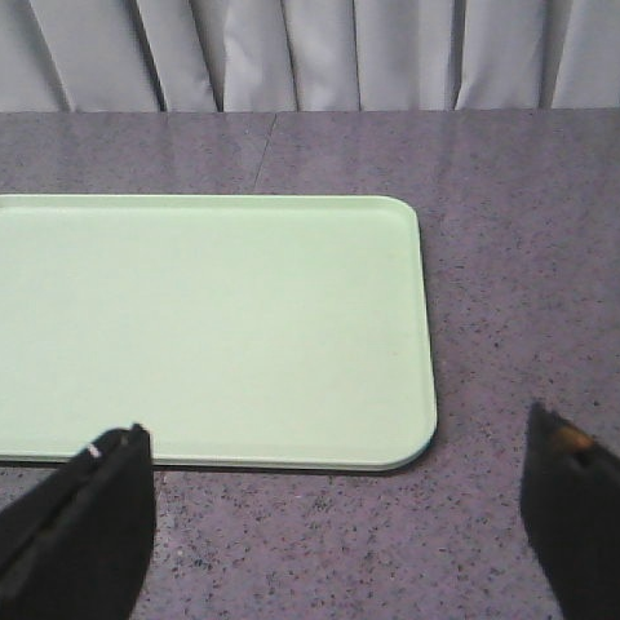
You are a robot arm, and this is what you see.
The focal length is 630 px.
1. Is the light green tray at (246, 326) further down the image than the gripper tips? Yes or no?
no
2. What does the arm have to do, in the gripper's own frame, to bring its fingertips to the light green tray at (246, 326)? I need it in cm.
5.5 left, 9.4 down and 28.5 forward
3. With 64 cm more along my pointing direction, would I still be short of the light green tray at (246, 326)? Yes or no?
no
